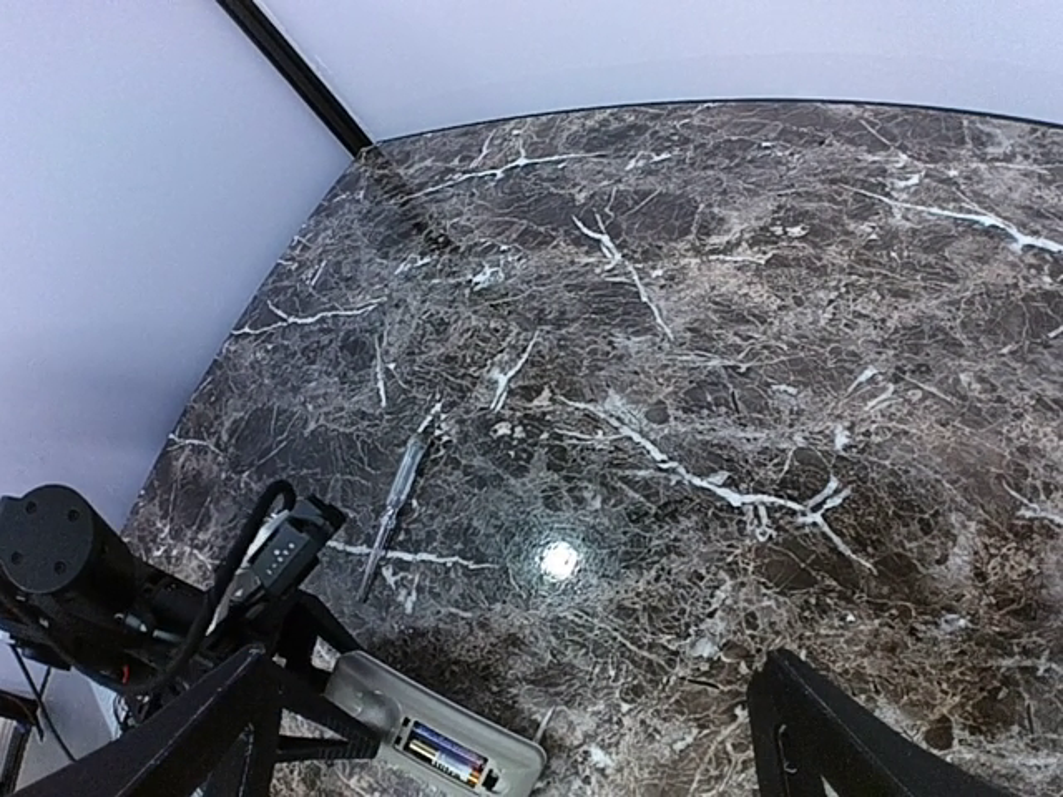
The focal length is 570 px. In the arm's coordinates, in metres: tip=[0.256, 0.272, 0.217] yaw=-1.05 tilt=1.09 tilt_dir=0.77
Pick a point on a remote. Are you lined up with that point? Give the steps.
Remote: at (435, 748)
Where the gripper would land if lowered vertically: (700, 708)
Gap right in the image: about -0.142 m
Gap up in the image: about -0.017 m
Image right, in the arm's axes = (cos(yaw), sin(yaw)) = (cos(-1.05), sin(-1.05)) = (0.498, -0.867)
Image up, in the arm's axes = (-sin(yaw), cos(yaw)) = (0.867, 0.498)
Move = gap right * image right + gap up * image up = -0.142 * (0.498, -0.867) + (-0.017) * (0.867, 0.498) = (-0.085, 0.115) m
Target = tip + move = (0.256, 0.272) + (-0.085, 0.115) = (0.171, 0.387) m
Distance to move = sqrt((-0.085)^2 + 0.115^2) = 0.143 m
Lined up (within 0.02 m)? 0.143 >= 0.02, so no
